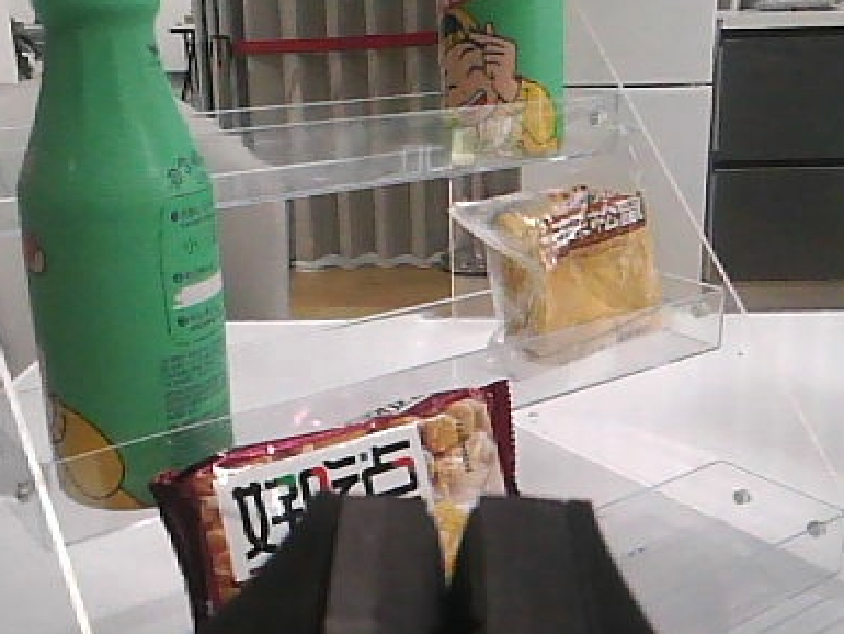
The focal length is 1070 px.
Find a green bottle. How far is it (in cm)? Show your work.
Position in the image: (119, 224)
Endpoints: (17, 211), (211, 185)
Size in the image = sqrt((211 - 17)^2 + (211 - 185)^2) = 196 px
Physical size ≈ 6.4 cm
Depth = focal length * physical size / size in the image = 1070 * 6.4 / 196 = 34.9 cm
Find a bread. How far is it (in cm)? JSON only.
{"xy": [573, 259], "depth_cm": 49.7}
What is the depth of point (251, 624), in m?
0.088
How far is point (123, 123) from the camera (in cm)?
35.3
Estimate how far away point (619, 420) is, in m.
0.722
